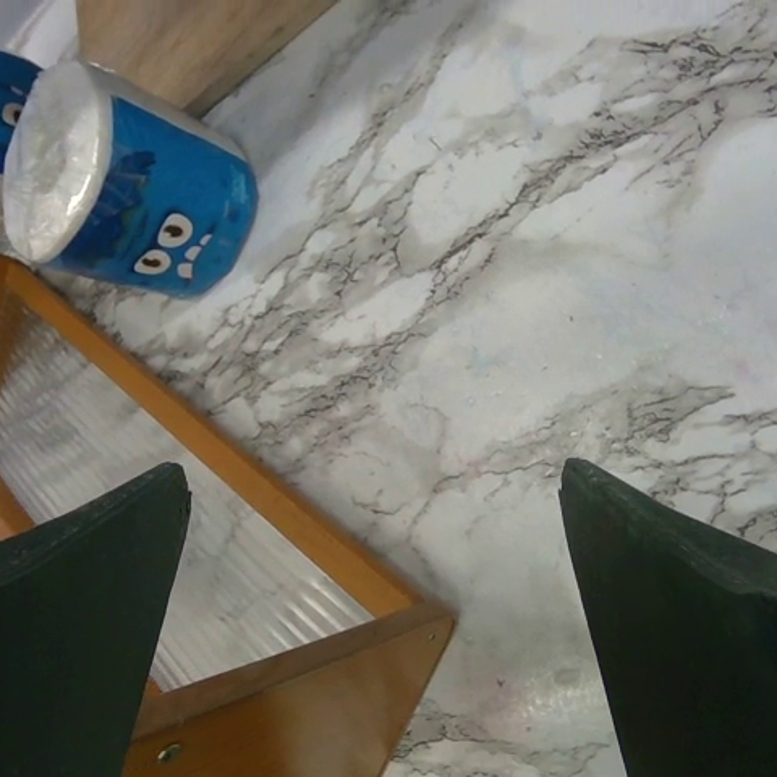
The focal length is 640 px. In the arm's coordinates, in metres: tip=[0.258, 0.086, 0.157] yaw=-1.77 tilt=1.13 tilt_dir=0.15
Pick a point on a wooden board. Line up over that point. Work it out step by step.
Wooden board: pixel (186, 49)
Spot straight below the gripper: (584, 478)
Offset right in the image ≈ -0.250 m
Offset up in the image ≈ 0.293 m
Image right, in the arm's axes = (cos(yaw), sin(yaw)) = (cos(-1.77), sin(-1.77)) = (-0.198, -0.980)
Image up, in the arm's axes = (-sin(yaw), cos(yaw)) = (0.980, -0.198)
Move = offset right × image right + offset up × image up = -0.250 × (-0.198, -0.980) + 0.293 × (0.980, -0.198) = (0.337, 0.187) m
New position = tip + move = (0.258, 0.086) + (0.337, 0.187) = (0.595, 0.273) m
Distance to move = √(0.337² + 0.187²) = 0.385 m
Lined up before moving (within 0.02 m)? 0.385 ≥ 0.02, so no
